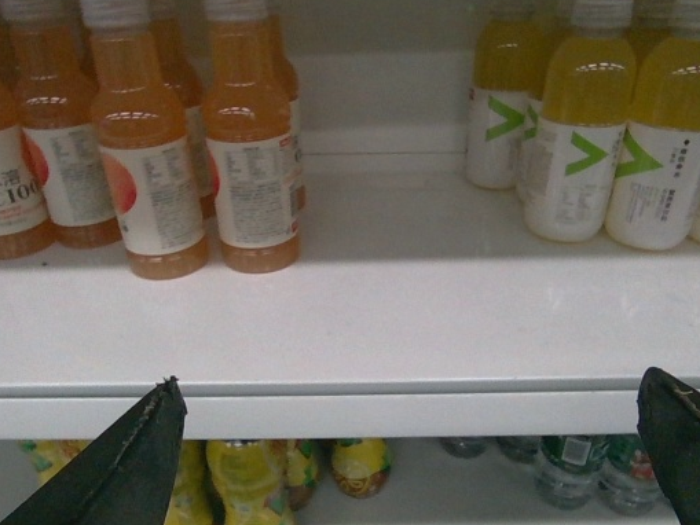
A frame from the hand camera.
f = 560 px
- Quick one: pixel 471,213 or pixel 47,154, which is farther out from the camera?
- The farther one is pixel 471,213.
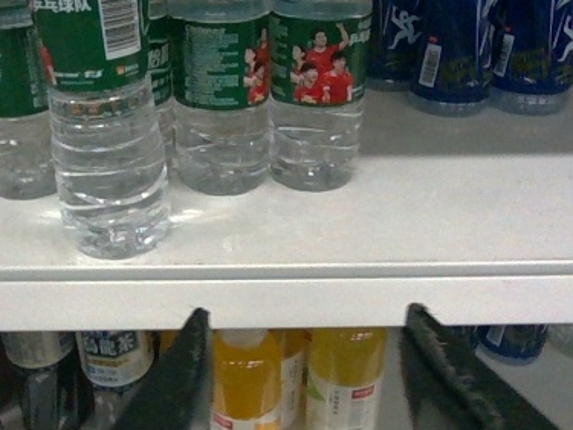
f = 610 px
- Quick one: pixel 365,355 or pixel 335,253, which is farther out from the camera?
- The farther one is pixel 365,355.
